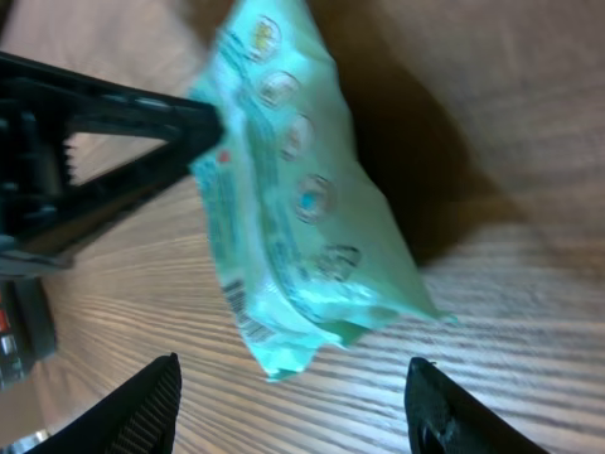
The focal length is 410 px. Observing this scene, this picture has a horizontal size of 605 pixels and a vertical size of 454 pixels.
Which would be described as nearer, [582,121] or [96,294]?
[582,121]

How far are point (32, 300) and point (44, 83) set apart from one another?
506 millimetres

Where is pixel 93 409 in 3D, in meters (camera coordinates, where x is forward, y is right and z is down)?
(0.066, -0.034, 0.030)

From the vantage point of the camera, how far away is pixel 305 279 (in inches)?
4.42

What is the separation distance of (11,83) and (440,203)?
0.448ft

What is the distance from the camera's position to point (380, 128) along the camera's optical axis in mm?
130

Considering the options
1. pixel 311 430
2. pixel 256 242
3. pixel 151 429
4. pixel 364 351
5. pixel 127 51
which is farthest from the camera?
pixel 127 51

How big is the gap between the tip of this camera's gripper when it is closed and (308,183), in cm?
5.1

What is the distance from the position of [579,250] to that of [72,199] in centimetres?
14.1

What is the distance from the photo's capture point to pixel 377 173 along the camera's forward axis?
13.4cm

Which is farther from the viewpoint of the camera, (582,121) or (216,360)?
(216,360)

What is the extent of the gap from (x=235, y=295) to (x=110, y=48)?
19.4cm

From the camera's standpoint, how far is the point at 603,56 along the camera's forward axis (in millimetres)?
88

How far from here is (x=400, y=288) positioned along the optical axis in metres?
0.10

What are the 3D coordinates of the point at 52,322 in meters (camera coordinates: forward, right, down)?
(0.539, -0.337, 0.128)

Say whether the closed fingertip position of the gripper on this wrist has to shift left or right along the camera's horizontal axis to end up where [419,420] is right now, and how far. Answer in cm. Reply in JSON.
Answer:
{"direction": "right", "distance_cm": 2.7}

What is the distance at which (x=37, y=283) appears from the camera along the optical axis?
533 millimetres

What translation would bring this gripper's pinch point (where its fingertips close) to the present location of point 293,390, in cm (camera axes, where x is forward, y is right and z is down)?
(9.8, -0.2, 4.3)

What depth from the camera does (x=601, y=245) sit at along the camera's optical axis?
0.10 meters

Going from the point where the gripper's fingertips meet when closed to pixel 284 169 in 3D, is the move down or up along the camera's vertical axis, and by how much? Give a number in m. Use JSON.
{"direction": "up", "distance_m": 0.051}

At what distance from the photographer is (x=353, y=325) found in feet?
0.40

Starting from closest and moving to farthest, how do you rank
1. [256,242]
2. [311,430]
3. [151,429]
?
[151,429] → [256,242] → [311,430]

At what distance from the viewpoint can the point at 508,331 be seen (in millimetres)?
116

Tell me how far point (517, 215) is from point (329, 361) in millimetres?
97

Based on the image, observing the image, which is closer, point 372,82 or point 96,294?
point 372,82

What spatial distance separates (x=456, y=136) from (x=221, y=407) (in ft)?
0.70

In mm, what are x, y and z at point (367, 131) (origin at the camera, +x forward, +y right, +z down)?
(133, 21, -31)
